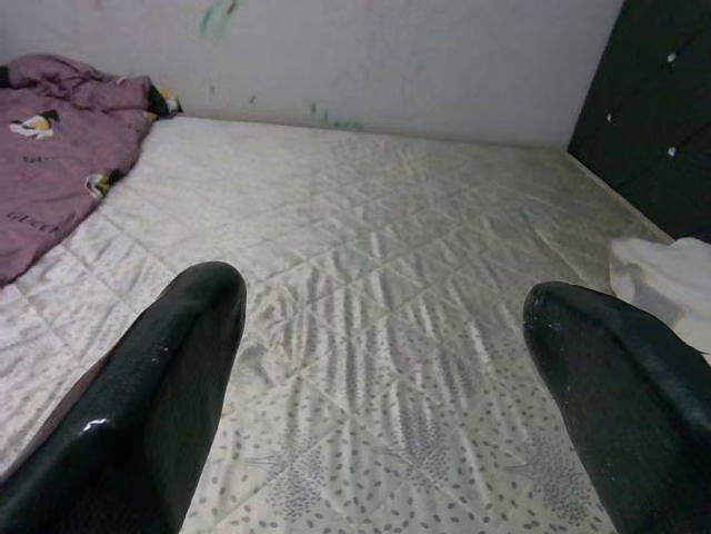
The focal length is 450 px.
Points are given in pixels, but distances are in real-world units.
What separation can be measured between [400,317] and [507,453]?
257mm

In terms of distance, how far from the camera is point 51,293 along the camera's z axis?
0.69 m

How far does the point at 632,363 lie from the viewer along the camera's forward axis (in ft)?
0.23

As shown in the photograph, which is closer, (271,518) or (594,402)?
(594,402)

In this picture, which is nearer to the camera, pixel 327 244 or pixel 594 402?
pixel 594 402

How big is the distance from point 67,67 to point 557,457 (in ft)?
4.85

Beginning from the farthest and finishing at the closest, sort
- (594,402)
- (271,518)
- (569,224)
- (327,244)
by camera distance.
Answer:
(569,224) > (327,244) > (271,518) > (594,402)

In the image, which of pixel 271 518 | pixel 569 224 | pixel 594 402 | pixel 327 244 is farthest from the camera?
pixel 569 224

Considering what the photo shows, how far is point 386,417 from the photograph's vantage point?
0.57 metres

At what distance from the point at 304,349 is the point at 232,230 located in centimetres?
34.3

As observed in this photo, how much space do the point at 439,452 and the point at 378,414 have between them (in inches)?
3.39

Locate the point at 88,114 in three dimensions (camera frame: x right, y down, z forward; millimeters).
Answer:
(-698, -402, 1169)

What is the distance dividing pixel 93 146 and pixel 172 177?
0.20 m

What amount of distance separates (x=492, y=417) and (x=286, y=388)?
0.27 meters

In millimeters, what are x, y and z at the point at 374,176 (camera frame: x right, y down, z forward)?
(45, -235, 1155)

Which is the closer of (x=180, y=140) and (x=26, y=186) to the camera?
(x=26, y=186)

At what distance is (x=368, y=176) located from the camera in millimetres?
1151

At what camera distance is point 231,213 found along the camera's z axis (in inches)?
36.75

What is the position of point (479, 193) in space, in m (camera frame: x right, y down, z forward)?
(0.310, -0.192, 1.148)

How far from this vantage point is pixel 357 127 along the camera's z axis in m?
1.43

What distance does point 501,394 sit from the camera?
24.50 inches

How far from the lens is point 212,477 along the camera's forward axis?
1.583 ft

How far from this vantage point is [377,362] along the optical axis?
2.108ft
